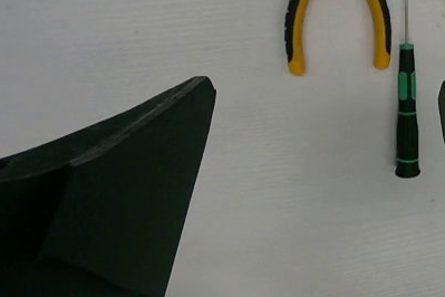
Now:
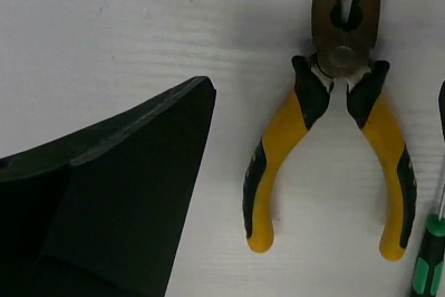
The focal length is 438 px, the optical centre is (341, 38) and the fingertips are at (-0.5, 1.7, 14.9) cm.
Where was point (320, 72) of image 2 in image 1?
out of view
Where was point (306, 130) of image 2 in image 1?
out of view
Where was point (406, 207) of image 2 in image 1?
[385, 20]
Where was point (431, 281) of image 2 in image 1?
[410, 86]
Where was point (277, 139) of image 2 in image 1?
out of view
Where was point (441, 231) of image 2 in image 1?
[409, 46]
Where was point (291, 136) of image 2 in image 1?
out of view
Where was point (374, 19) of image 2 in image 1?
out of view
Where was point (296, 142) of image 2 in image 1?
out of view
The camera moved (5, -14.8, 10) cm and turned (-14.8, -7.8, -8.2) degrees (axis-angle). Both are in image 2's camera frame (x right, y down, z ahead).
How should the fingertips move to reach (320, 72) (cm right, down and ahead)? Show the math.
Same point in image 1: out of view, so can't triangulate
Estimated depth ≈ 15.7 cm
Right of the camera = (x - centre x) * depth / focal length = (320 - 341) * 15.7 / 438 = -0.8 cm
Down from the camera = (y - centre y) * depth / focal length = (72 - 38) * 15.7 / 438 = 1.2 cm
Offset = (right, down, depth) - fingertips = (-0.8, 1.2, 15.7) - (-0.5, 1.7, 14.9) = (-0.3, -0.5, 0.8) cm
Would closing now pinch that exact spot? maybe
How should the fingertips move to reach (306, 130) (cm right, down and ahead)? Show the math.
Same point in image 1: out of view, so can't triangulate
Estimated depth ≈ 16.3 cm
Right of the camera = (x - centre x) * depth / focal length = (306 - 341) * 16.3 / 438 = -1.3 cm
Down from the camera = (y - centre y) * depth / focal length = (130 - 38) * 16.3 / 438 = 3.4 cm
Offset = (right, down, depth) - fingertips = (-1.3, 3.4, 16.3) - (-0.5, 1.7, 14.9) = (-0.8, 1.7, 1.4) cm
Would closing now pinch that exact spot? no
